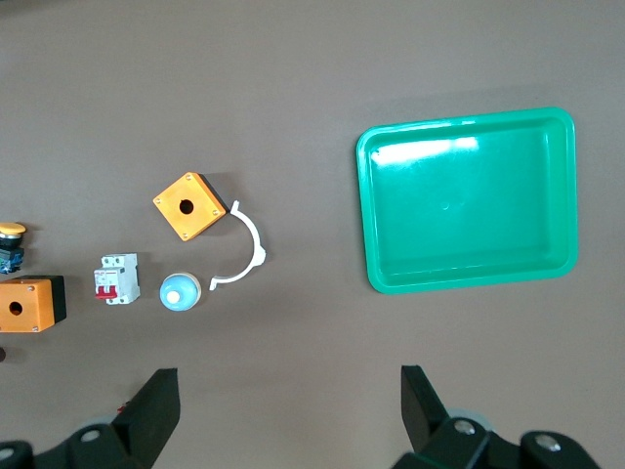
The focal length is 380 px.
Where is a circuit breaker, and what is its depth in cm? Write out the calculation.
Location: (115, 277)
Edge pixels: (114, 254), (119, 304)
Apparent size = √((119 - 114)² + (304 - 254)²) = 50 px
True size ≈ 7.9 cm
Depth = focal length × true size / apparent size = 380 × 7.9 / 50 = 60.0 cm
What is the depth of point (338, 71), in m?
0.59
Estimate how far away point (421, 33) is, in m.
0.58
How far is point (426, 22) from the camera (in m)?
0.58
